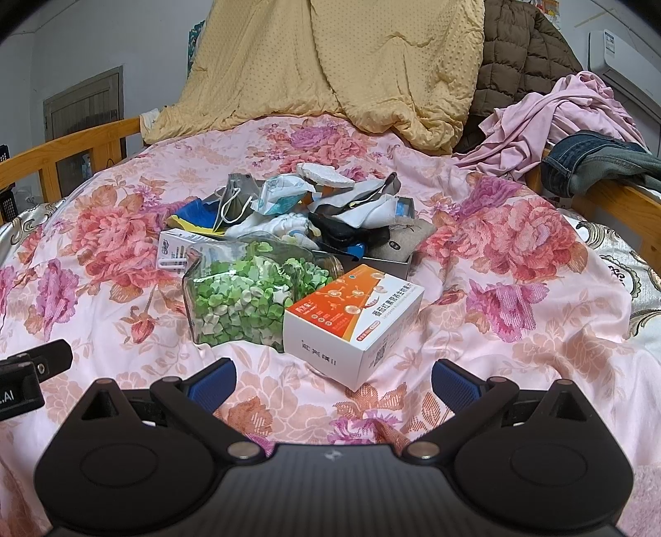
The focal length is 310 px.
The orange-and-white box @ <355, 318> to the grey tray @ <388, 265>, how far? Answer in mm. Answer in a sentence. The orange-and-white box @ <355, 318> and the grey tray @ <388, 265> sit about 119 millimeters from each other.
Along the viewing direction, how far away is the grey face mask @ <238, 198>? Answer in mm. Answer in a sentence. The distance between the lens and the grey face mask @ <238, 198> is 419 millimeters.
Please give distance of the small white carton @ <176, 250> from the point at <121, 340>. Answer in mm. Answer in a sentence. The small white carton @ <176, 250> and the point at <121, 340> sit about 149 millimeters from each other.
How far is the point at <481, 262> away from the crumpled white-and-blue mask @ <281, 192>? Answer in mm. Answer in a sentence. The crumpled white-and-blue mask @ <281, 192> lies at a distance from the point at <481, 262> of about 276 millimeters.
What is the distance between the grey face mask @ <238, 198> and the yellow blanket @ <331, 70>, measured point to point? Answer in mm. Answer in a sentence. The yellow blanket @ <331, 70> lies at a distance from the grey face mask @ <238, 198> of about 773 millimeters.
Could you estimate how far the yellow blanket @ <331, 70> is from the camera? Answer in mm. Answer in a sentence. The depth of the yellow blanket @ <331, 70> is 866 millimeters.
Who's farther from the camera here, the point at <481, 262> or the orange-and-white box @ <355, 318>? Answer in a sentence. Comparing how far the point at <481, 262> and the orange-and-white box @ <355, 318> are from the camera, the farther is the point at <481, 262>.
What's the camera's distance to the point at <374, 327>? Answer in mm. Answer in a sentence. From where the picture was taken, the point at <374, 327> is about 233 millimeters away.
